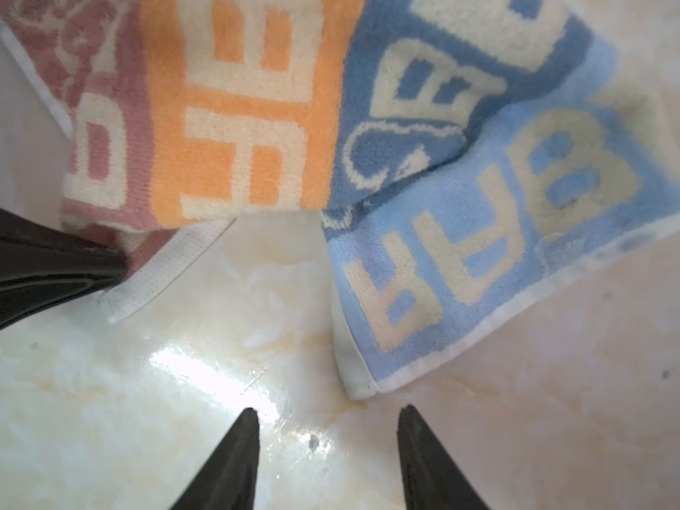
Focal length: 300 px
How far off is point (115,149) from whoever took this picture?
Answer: About 0.100 metres from the camera.
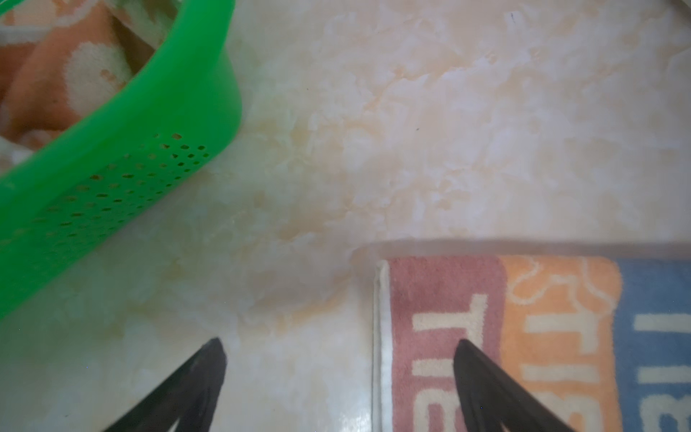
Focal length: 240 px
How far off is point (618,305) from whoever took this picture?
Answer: About 0.142 metres from the camera.
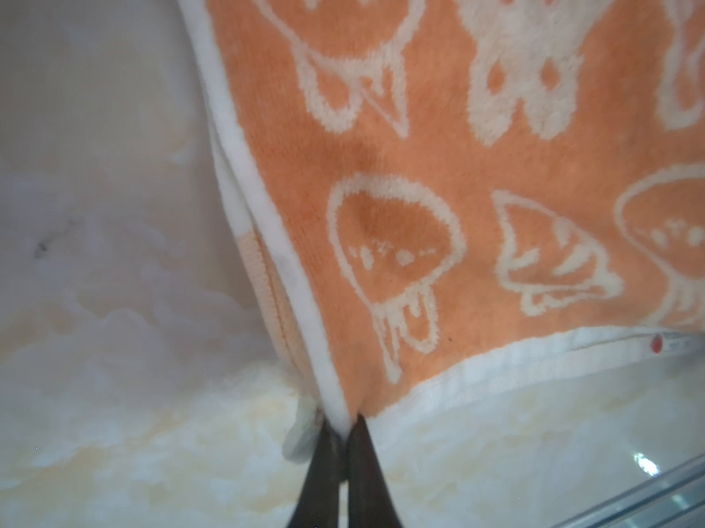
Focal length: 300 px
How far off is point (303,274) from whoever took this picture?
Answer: About 0.088 metres from the camera.
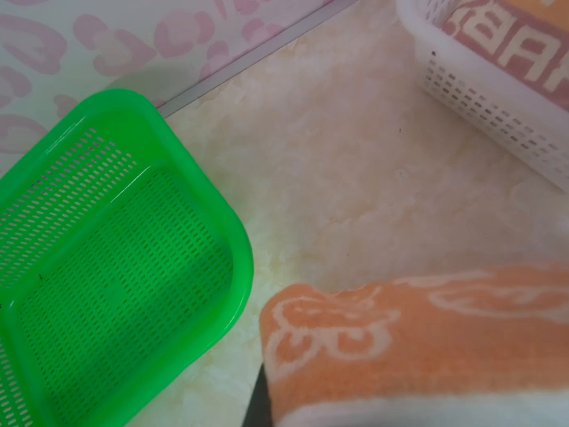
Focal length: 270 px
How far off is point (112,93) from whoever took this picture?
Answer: About 0.270 metres from the camera.
